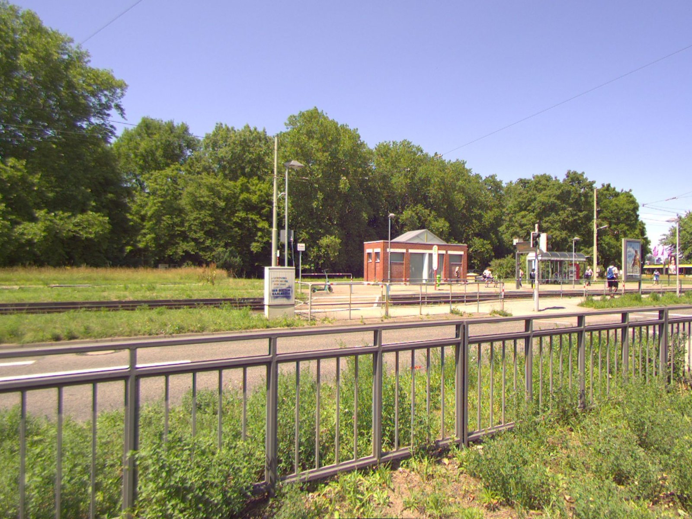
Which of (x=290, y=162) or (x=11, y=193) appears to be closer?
(x=290, y=162)

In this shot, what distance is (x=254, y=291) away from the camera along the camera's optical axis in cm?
2041

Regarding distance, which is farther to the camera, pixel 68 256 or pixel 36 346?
pixel 68 256

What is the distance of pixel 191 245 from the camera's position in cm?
4785

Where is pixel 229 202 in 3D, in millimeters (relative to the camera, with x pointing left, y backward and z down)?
(13809, -52054, -6526)

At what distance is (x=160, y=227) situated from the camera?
47236 mm

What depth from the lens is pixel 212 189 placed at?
51116mm

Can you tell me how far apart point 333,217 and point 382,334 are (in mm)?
50966

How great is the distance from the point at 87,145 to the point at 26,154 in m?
6.09

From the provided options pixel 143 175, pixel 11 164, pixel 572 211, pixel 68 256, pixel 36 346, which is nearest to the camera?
pixel 36 346

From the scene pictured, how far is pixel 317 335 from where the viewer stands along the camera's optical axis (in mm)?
9975

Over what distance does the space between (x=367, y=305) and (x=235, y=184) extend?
41.9 meters

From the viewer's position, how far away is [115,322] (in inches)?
392

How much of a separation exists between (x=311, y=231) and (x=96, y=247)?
23.0 metres

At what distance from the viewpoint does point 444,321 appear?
1254 centimetres

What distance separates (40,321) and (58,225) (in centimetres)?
3259

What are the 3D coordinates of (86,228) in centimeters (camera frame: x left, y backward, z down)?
(2212, -3820, -253)

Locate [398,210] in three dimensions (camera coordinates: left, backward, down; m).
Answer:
(-9.51, -75.80, -8.35)

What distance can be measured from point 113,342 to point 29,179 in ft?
117

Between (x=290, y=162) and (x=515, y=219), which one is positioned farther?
(x=515, y=219)

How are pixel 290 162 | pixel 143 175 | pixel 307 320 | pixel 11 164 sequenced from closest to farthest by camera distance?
pixel 307 320, pixel 290 162, pixel 11 164, pixel 143 175

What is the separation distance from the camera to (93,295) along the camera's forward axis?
1743 cm

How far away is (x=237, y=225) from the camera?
52.4 meters
